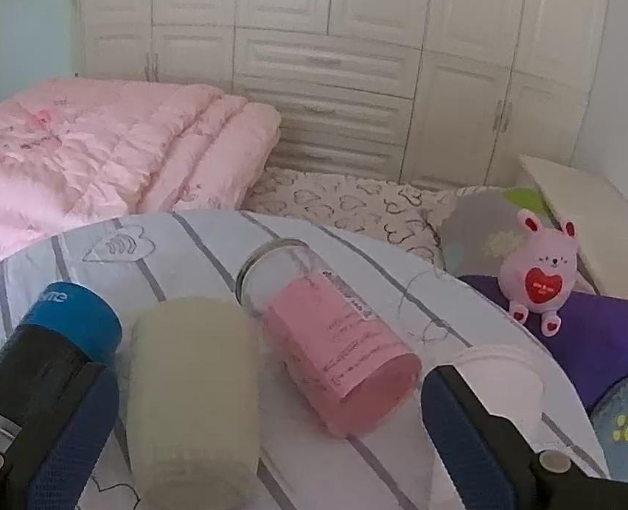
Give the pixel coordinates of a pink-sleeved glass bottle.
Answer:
(330, 337)

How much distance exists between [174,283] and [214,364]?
15.7 centimetres

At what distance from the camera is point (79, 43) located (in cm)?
179.9

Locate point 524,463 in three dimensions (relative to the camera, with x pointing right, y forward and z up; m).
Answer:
(0.042, 0.075, -0.040)

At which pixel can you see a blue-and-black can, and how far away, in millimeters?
(39, 359), 209 millimeters

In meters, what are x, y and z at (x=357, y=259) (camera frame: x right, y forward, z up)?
(0.041, 0.421, -0.004)

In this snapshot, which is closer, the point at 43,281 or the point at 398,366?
the point at 398,366

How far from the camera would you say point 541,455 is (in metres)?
0.076

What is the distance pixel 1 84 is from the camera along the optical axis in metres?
2.276

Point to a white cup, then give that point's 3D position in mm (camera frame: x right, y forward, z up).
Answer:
[497,394], at (101, 225, -75)

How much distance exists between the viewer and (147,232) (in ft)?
1.358

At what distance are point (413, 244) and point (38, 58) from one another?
287.2 centimetres

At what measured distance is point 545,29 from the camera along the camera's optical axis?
1.532 m

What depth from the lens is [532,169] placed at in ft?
4.652

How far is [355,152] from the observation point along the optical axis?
6.421 feet

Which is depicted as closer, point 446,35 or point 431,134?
point 446,35

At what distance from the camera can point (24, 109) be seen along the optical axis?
1.154 m

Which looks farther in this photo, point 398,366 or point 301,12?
point 301,12

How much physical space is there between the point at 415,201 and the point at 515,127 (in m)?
0.725

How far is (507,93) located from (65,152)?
166.0cm

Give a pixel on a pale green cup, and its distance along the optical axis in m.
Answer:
(194, 402), 0.202 m
